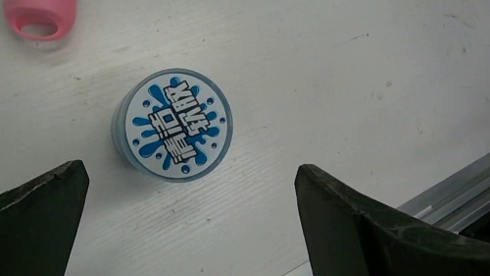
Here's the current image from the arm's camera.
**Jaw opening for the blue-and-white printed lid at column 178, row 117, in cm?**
6.1 cm

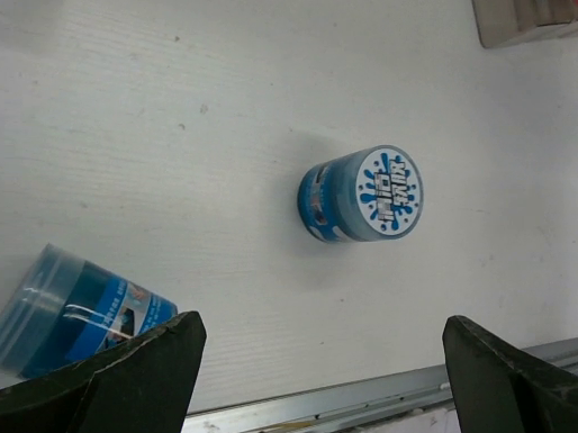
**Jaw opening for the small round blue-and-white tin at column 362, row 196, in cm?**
6.0 cm

